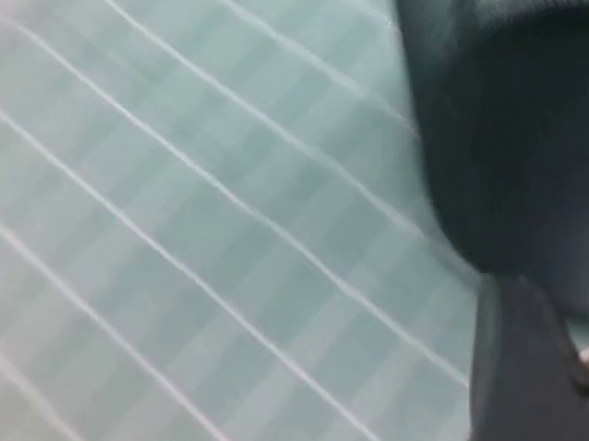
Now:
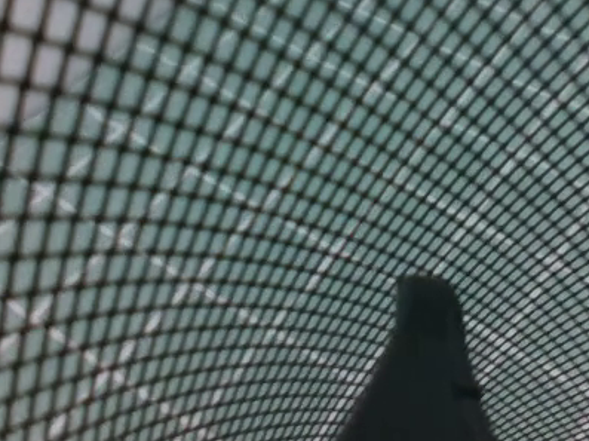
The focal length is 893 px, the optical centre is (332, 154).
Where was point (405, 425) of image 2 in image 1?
on the gripper
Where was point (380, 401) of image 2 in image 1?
on the gripper
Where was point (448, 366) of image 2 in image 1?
on the gripper
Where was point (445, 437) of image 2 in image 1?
on the gripper
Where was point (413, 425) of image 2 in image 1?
on the gripper
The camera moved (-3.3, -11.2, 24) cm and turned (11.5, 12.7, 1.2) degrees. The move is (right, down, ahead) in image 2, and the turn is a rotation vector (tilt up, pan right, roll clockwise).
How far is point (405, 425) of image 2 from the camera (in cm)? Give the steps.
Same point in image 1: it moves with the camera, so can't triangulate
Depth by eye ≈ 7.4 cm
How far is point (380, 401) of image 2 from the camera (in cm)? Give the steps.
Same point in image 1: it moves with the camera, so can't triangulate
Depth by eye ≈ 7.9 cm
